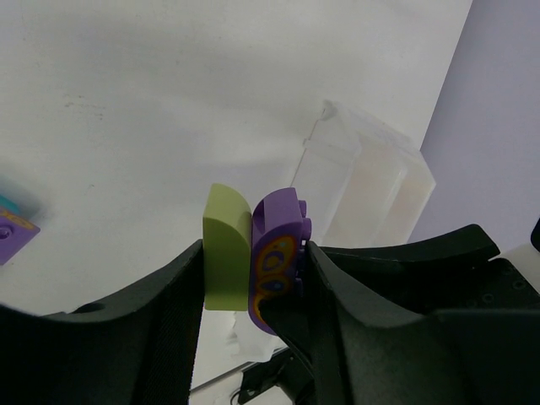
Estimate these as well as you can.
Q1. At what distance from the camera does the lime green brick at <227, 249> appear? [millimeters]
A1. about 133 millimeters

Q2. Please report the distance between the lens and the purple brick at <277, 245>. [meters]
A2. about 0.132 meters

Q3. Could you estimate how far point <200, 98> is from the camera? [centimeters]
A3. about 29.8 centimeters

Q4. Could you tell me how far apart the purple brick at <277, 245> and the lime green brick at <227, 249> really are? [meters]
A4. about 0.020 meters

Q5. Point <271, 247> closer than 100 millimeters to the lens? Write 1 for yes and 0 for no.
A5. 0

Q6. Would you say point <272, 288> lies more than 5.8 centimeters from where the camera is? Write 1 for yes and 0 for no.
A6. 1

